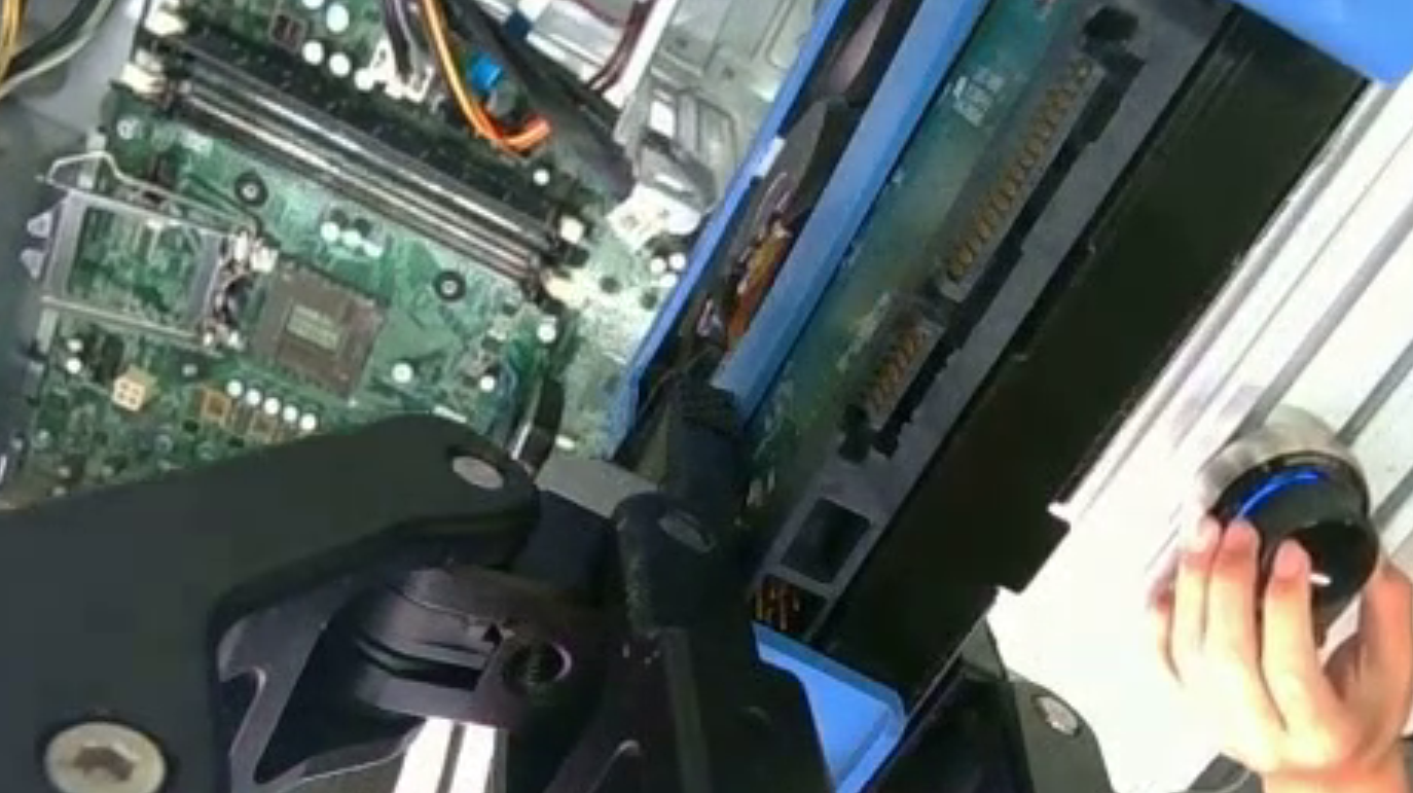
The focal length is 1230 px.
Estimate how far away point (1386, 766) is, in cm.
54.1
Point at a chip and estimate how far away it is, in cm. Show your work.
Pixel: (316, 328)
Edges: (268, 306), (370, 357)
Size in the image = √((370 − 268)² + (357 − 306)²) = 114 px
Physical size ≈ 4.0 cm
Depth = focal length × physical size / size in the image = 1230 × 4.0 / 114 = 43.2 cm
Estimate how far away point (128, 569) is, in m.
0.079
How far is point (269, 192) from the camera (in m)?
0.426
